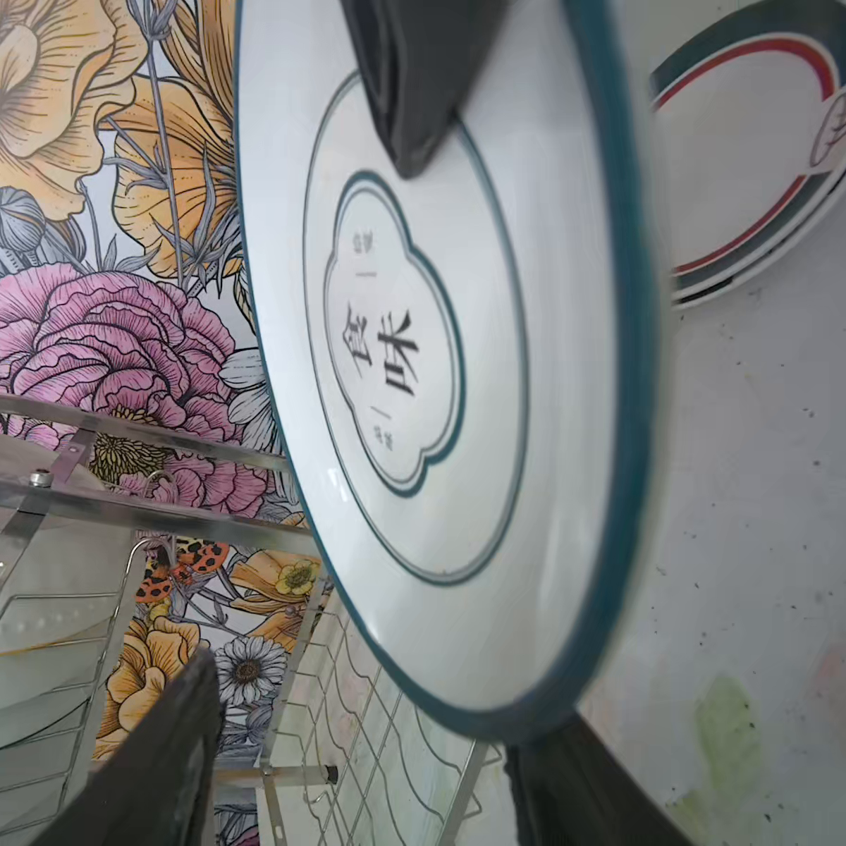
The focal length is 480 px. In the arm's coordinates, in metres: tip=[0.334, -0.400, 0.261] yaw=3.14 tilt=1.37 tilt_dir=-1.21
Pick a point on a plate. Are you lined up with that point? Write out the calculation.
Plate: at (460, 295)
Going straight down, the gripper lands at: (454, 696)
Offset right in the image ≈ 0.053 m
Offset up in the image ≈ 0.050 m
Image right, in the arm's axes = (cos(yaw), sin(yaw)) = (cos(3.14), sin(3.14)) = (-1.000, 0.002)
Image up, in the arm's axes = (-sin(yaw), cos(yaw)) = (-0.002, -1.000)
Move = offset right × image right + offset up × image up = 0.053 × (-1.000, 0.002) + 0.050 × (-0.002, -1.000) = (-0.053, -0.050) m
Target = tip + move = (0.334, -0.400) + (-0.053, -0.050) = (0.281, -0.450) m
Distance to move = √((-0.053)² + (-0.050)²) = 0.073 m
Lined up (within 0.02 m)? 0.073 ≥ 0.02, so no
